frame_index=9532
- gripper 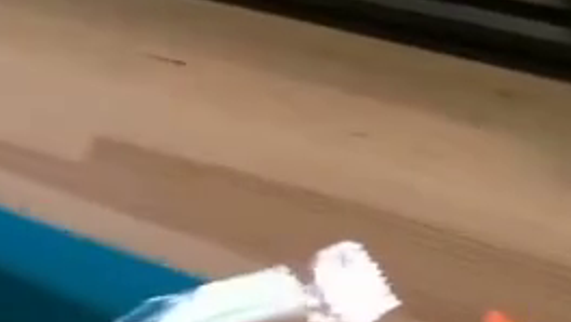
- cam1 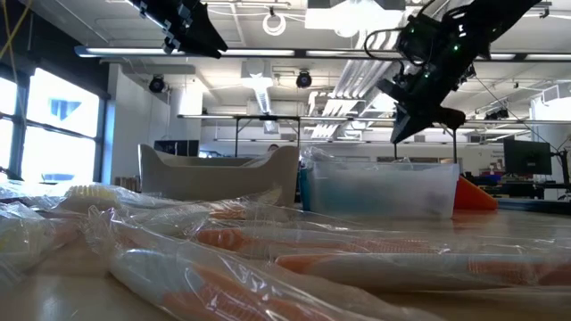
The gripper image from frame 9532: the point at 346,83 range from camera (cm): 27
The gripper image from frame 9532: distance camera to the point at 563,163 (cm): 25
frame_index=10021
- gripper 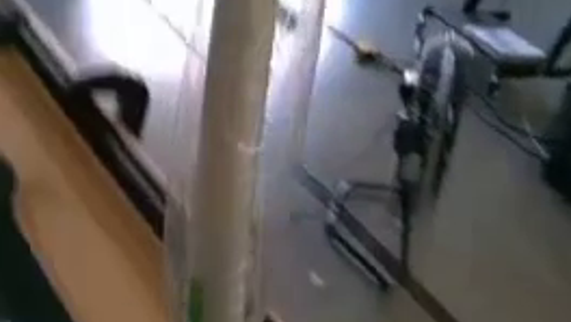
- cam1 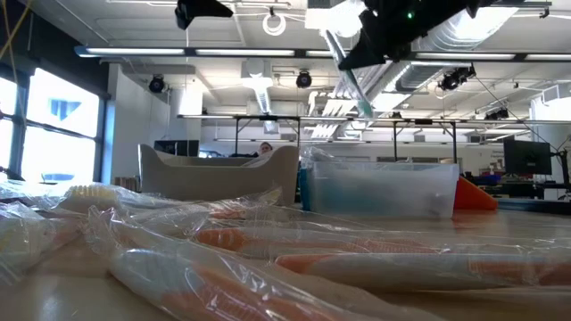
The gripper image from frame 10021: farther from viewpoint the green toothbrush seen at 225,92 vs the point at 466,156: point at 466,156
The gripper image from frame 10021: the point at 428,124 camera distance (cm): 188
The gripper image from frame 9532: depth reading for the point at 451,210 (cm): 25
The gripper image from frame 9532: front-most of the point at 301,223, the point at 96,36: point at 301,223
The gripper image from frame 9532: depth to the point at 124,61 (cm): 29
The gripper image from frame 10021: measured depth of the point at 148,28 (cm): 265
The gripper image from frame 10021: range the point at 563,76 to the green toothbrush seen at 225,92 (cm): 352
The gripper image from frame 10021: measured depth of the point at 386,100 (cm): 286
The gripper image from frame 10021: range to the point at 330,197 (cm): 219
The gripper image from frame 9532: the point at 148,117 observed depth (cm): 27
